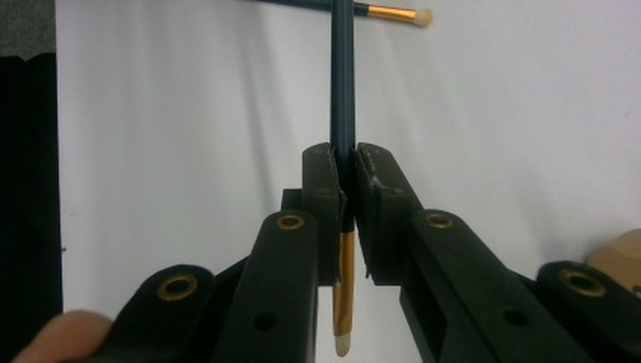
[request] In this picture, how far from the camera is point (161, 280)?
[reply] 6.2cm.
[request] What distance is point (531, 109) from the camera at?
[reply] 23.0cm.
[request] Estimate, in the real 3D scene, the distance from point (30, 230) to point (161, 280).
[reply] 17.9cm.
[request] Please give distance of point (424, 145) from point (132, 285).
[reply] 18.8cm.
